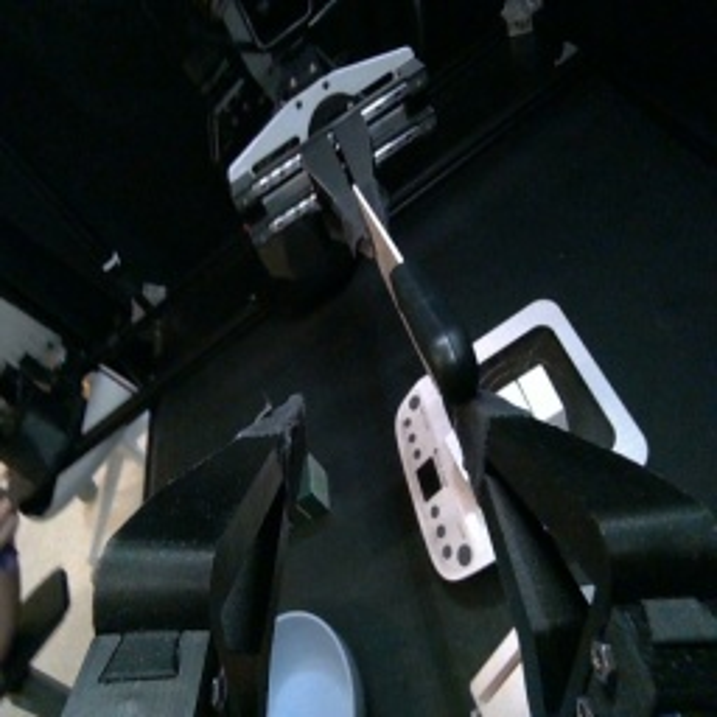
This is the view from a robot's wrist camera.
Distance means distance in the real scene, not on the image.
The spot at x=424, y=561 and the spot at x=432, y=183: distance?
My estimate is 429 millimetres.
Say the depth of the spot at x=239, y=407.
Somewhere near 625 millimetres.
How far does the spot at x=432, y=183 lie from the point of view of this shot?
It's roughly 665 millimetres from the lens.
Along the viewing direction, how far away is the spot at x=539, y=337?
I'd say 430 millimetres.
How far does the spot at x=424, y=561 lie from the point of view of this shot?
Somewhere near 405 millimetres.
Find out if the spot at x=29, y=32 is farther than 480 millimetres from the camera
yes
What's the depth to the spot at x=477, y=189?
About 616 millimetres.
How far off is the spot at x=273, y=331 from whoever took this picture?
About 675 millimetres from the camera.
